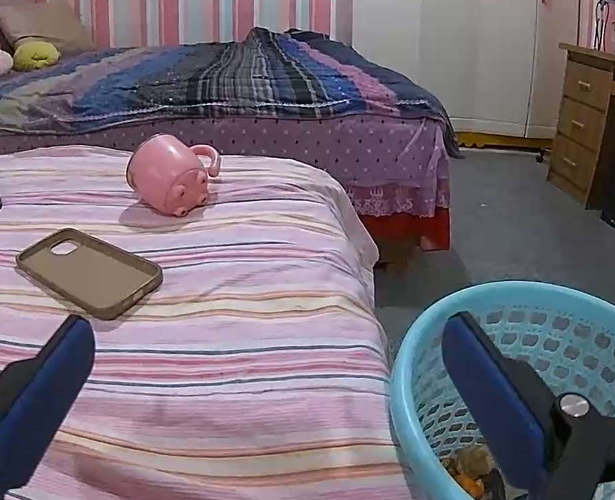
the spot at (111,244) camera depth (cm)	39
lens-to-spot at (203,375) distance (cm)	26
measured depth of the spot at (337,310) (cm)	32
the spot at (412,46) / the spot at (454,280) distance (cm)	154
the spot at (412,46) z-depth (cm)	216
